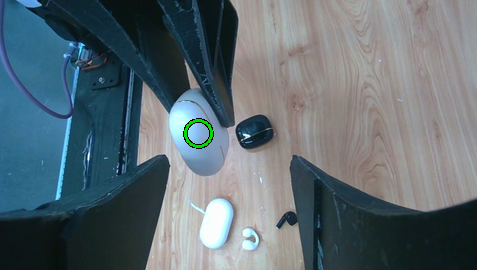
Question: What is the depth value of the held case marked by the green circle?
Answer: Around 5.3 in.

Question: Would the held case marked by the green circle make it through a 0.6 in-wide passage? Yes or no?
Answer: No.

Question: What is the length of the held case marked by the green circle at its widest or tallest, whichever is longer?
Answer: Around 1.9 in.

